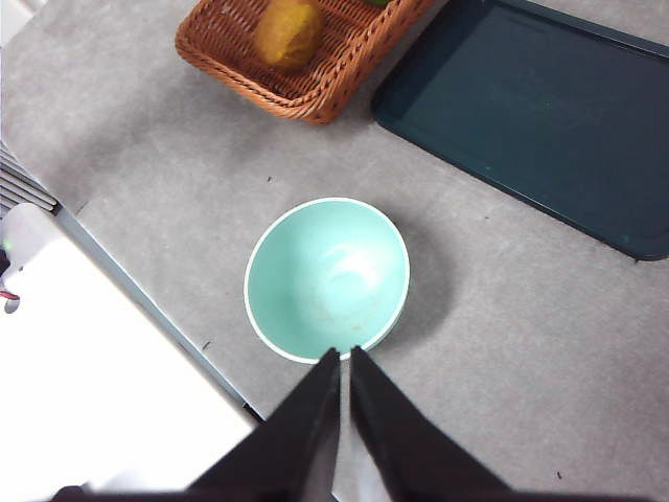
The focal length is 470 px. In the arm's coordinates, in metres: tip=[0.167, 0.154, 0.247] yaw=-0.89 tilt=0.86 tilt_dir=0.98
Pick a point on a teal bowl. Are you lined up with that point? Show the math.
Teal bowl: pixel (326, 279)
Spot straight below the gripper: (450, 431)
Gap right in the picture ≈ -0.088 m
Gap up in the picture ≈ 0.116 m
Picture right, in the arm's axes = (cos(yaw), sin(yaw)) = (cos(-0.89), sin(-0.89)) = (0.629, -0.777)
Picture up, in the arm's axes = (-sin(yaw), cos(yaw)) = (0.777, 0.629)
Move = gap right · picture right + gap up · picture up = -0.088 · (0.629, -0.777) + 0.116 · (0.777, 0.629) = (0.035, 0.141) m
New position = tip + move = (0.167, 0.154) + (0.035, 0.141) = (0.202, 0.295) m
Length of the move = √(0.035² + 0.141²) = 0.145 m
Lined up (within 0.02 m)? 0.145 ≥ 0.02, so no
